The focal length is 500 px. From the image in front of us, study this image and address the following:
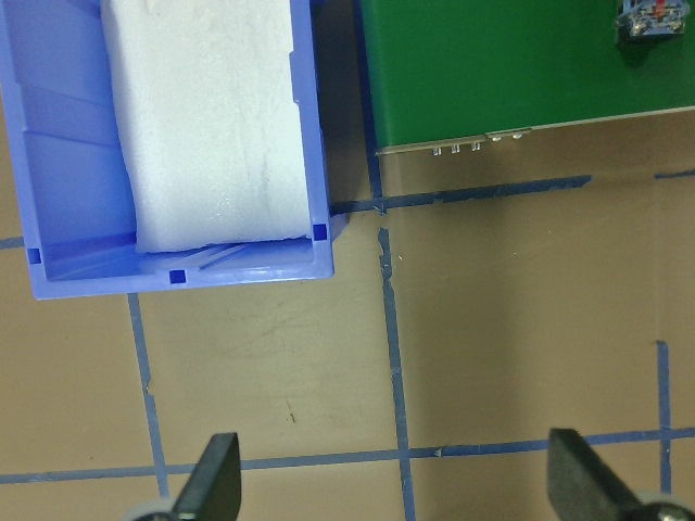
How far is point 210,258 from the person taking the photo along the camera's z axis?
36.6cm

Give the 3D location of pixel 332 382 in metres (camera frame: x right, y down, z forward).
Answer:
(-0.017, 0.113, 0.475)

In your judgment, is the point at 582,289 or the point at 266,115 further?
the point at 582,289

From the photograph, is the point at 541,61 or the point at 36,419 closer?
the point at 541,61

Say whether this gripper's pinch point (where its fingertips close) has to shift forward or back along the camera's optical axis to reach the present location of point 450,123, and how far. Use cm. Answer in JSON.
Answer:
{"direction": "forward", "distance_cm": 20.6}

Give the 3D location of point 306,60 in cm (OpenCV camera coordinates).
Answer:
(-2.6, -12.1, 30.1)

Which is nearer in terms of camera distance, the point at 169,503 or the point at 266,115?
the point at 266,115

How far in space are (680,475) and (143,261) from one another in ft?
1.70

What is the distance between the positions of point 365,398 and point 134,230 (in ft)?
0.85

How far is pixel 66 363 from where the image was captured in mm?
488

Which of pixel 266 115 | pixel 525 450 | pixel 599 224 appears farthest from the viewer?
pixel 525 450

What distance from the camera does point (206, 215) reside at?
42.6cm

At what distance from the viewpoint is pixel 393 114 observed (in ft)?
1.21

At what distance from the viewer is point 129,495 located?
505mm

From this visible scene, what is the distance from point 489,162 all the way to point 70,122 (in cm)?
33.3

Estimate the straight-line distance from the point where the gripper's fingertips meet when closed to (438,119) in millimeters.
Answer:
267

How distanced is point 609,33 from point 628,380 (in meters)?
0.30

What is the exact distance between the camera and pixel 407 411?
475 millimetres

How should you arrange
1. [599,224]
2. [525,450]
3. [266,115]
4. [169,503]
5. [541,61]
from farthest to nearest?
[169,503] → [525,450] → [599,224] → [266,115] → [541,61]

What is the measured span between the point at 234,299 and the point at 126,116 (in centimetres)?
18.1

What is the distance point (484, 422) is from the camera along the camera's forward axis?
47.2 centimetres

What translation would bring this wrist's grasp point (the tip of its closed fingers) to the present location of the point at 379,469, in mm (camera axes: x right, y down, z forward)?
(16, 142, 325)

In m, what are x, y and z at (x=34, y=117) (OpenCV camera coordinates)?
(-0.208, -0.095, 0.329)

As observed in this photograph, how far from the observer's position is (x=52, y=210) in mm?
342

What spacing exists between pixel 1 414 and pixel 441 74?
0.52 meters

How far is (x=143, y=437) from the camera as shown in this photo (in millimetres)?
495

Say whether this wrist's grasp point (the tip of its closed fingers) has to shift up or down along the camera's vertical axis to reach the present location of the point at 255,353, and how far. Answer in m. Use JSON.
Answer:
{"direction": "down", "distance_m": 0.028}
